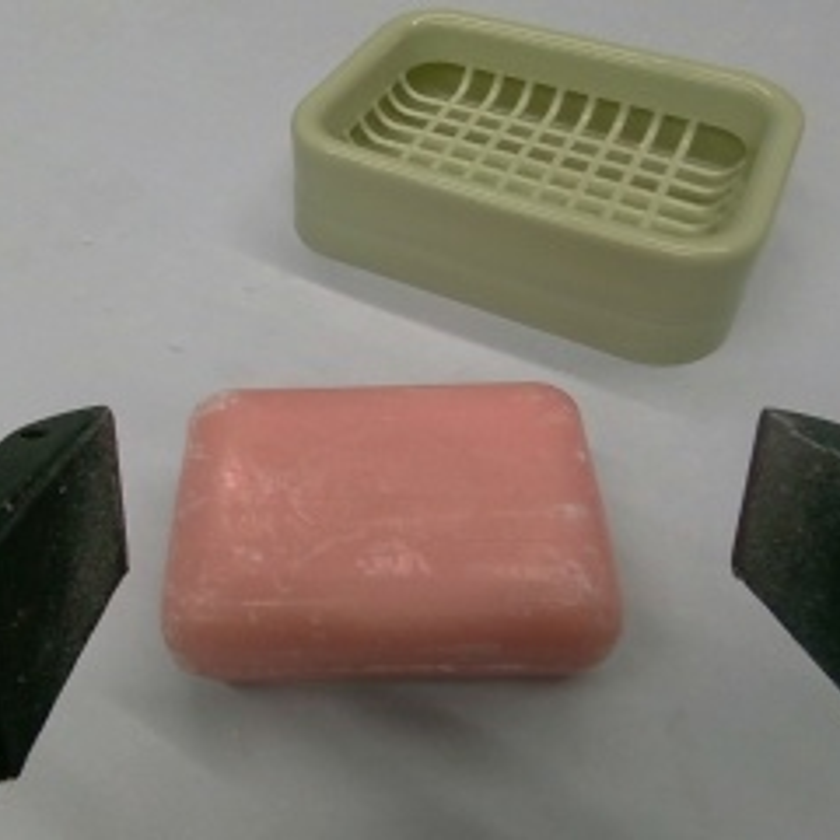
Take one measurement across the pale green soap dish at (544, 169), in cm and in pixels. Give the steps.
Real span ≈ 12.1 cm
Edges: (309, 91), (760, 241)
Span in the image = √((760 - 309)² + (241 - 91)²) = 475 px
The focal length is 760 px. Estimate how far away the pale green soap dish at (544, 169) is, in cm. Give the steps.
Distance from the camera = focal length × real span / span in the image = 760 × 12.1 / 475 = 19.4 cm
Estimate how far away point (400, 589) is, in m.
0.121
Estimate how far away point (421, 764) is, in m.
0.132
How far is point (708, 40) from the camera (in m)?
0.282
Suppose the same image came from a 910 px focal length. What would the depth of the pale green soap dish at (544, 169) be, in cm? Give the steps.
Distance from the camera = focal length × real span / span in the image = 910 × 12.1 / 475 = 23.2 cm
